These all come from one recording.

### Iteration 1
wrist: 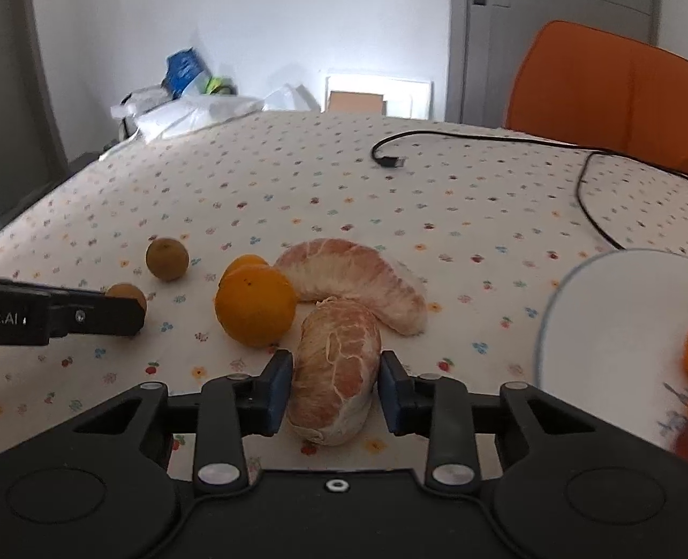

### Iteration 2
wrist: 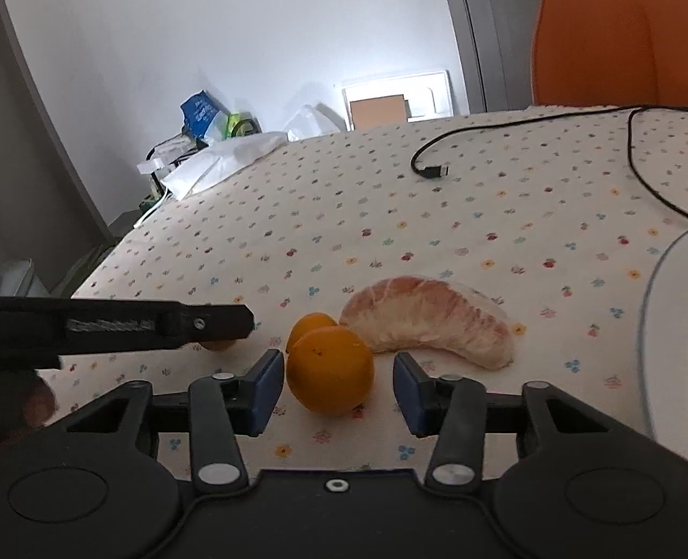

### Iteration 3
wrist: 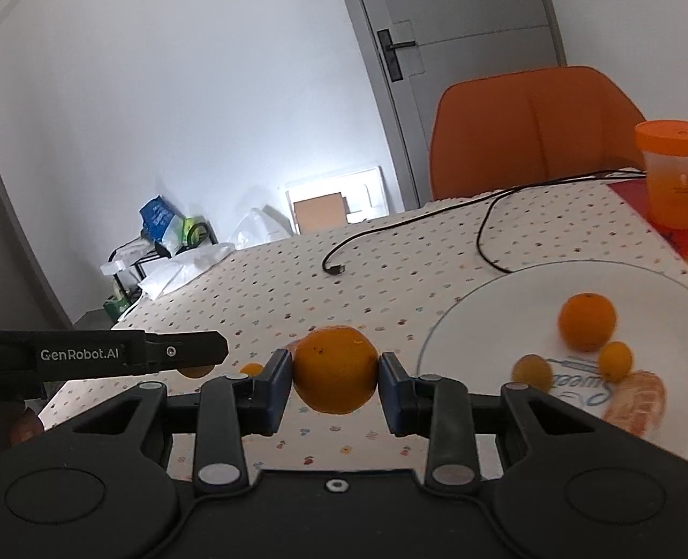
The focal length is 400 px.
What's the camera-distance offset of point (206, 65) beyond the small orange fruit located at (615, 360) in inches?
55.6 in.

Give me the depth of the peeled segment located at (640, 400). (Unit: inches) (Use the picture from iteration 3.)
6.6 in.

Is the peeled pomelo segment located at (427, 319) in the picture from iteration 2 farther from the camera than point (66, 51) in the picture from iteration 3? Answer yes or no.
No.

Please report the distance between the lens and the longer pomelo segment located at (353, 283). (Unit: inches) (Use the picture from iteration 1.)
8.0 in.

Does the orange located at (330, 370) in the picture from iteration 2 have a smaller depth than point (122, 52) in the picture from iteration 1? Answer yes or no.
Yes.

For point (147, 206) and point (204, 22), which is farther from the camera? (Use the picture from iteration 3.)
Point (147, 206).

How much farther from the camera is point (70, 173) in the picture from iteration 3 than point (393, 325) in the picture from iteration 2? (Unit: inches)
70.7 in.

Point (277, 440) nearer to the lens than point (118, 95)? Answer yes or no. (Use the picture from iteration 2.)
Yes.

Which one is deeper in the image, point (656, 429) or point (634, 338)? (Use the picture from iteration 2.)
Point (634, 338).

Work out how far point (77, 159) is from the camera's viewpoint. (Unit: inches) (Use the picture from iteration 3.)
76.1 in.

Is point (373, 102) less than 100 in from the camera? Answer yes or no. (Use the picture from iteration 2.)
Yes.

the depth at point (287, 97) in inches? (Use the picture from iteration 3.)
65.0 in.

